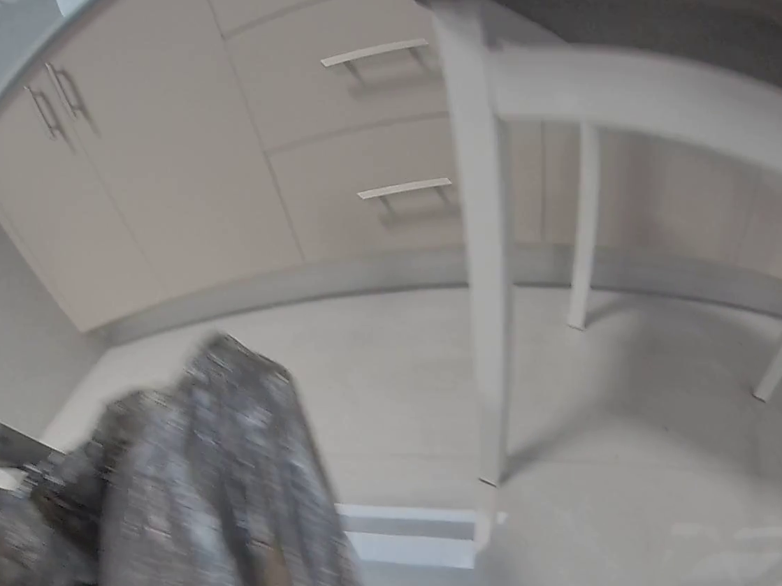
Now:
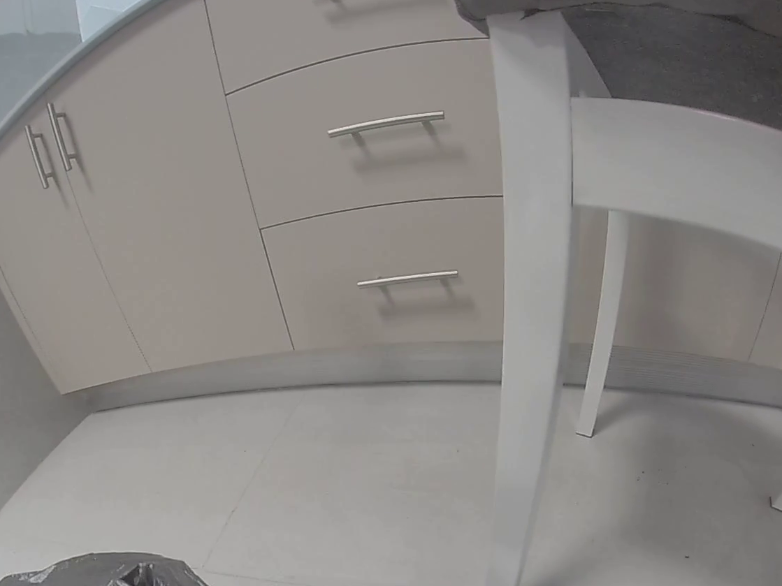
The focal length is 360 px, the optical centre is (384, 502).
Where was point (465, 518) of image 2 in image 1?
[465, 395]
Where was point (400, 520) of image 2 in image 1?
[408, 399]
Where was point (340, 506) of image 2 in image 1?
[355, 392]
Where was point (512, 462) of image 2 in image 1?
[485, 306]
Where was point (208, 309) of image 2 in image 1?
[220, 231]
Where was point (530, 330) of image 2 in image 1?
[484, 204]
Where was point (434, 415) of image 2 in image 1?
[437, 314]
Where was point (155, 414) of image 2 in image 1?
[174, 338]
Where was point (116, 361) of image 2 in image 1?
[133, 292]
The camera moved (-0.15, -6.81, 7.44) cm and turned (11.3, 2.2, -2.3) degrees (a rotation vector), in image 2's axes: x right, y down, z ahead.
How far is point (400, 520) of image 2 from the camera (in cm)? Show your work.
Same point in image 1: (408, 399)
Lens distortion: small
With the camera's turn undone = (408, 399) rotated by (-11.3, -2.2, 2.3) degrees = (396, 473)
Shift in y = 473 - 520 = -47 px
Pixels from centre = 473 - 502 = -29 px
Depth = (focal length · move down - pixels from centre · move ahead) / shift = (360 · (-6.81) - (-29) · 7.44) / (-47) = (-2451.6 - (-215.76)) / (-47) = -2235.84 / (-47) = 47.6 cm
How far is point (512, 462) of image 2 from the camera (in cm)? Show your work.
Same point in image 1: (485, 306)
Lens distortion: too large to triangulate
Depth ≈ 19.1 cm
